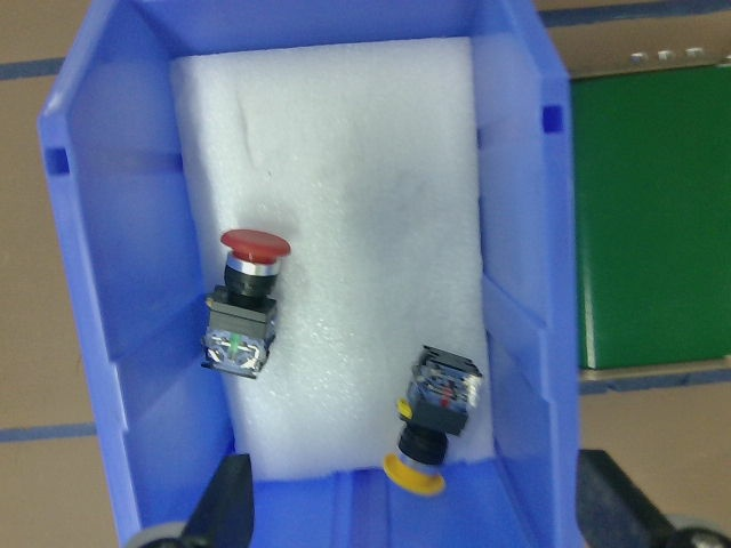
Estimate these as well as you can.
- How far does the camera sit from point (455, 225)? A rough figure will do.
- About 0.30 m
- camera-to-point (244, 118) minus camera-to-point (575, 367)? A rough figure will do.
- About 0.07 m
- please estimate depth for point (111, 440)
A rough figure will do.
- About 0.22 m
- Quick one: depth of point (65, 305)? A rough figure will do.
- About 0.33 m
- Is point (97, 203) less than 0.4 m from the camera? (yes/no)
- Yes
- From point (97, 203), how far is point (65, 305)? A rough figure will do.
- About 0.15 m
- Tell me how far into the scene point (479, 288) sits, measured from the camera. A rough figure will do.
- About 0.31 m
